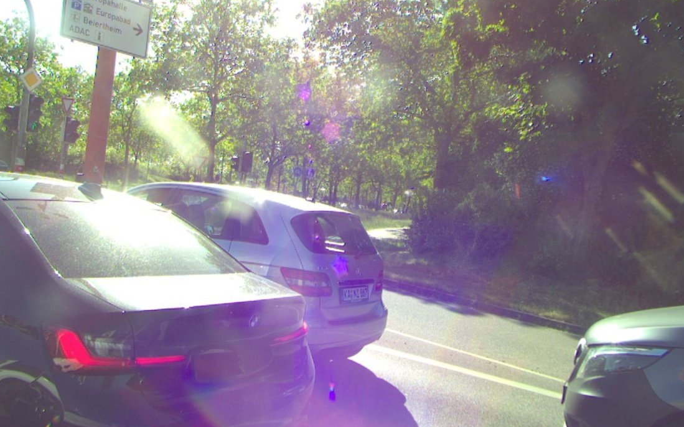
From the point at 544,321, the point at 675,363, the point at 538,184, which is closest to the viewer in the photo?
the point at 675,363

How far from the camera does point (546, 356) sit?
8316mm

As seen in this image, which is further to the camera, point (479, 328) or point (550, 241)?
point (550, 241)

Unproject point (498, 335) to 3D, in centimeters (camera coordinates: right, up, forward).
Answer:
(236, -178, 941)

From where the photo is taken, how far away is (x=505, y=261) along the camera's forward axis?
15469mm

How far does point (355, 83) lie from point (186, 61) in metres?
12.4

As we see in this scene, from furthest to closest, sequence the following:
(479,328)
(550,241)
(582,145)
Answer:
(550,241), (582,145), (479,328)

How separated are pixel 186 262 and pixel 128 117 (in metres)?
54.9

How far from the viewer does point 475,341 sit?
8.63m

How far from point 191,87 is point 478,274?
26.6 metres

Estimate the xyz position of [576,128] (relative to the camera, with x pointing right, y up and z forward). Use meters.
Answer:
(5.07, 1.78, 13.55)

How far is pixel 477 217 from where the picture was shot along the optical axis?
16137mm

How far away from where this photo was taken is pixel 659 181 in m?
16.8

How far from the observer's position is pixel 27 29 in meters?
39.0

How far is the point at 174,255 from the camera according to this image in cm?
307

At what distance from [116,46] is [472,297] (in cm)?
906

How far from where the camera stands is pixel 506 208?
15.6m

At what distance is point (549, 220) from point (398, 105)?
13.5 metres

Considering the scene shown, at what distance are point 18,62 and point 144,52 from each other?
1158 inches

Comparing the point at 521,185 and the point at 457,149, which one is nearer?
the point at 521,185

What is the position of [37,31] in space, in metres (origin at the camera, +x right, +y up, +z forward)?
(-20.01, 11.49, 39.20)

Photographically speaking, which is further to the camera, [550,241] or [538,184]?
[538,184]

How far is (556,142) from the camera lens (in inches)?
503
